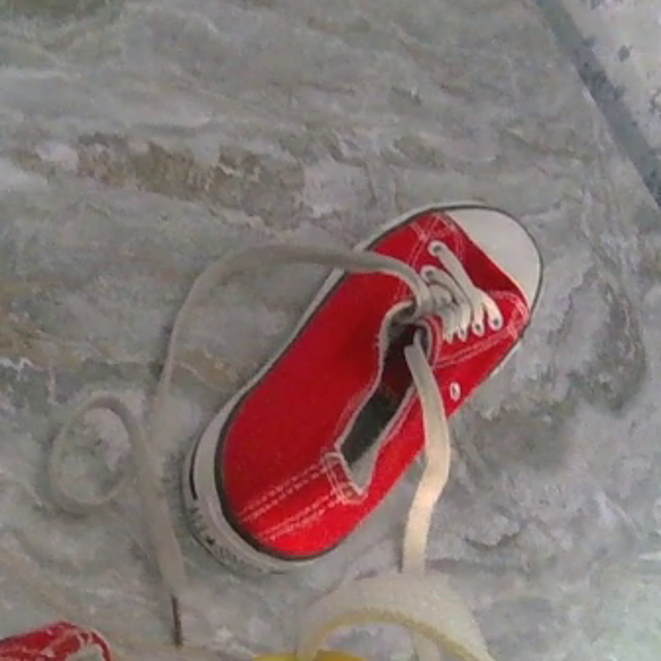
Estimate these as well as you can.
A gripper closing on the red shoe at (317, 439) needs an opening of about 68 mm.
